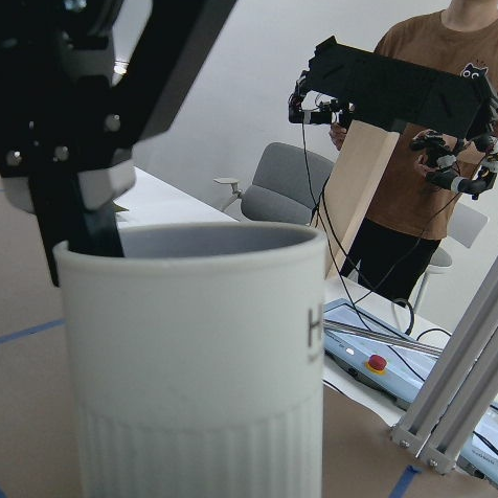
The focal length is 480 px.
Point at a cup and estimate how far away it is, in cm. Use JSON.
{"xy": [197, 330], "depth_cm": 13.2}
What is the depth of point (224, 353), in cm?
13.4
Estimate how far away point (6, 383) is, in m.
0.48
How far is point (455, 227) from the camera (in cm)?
193.9
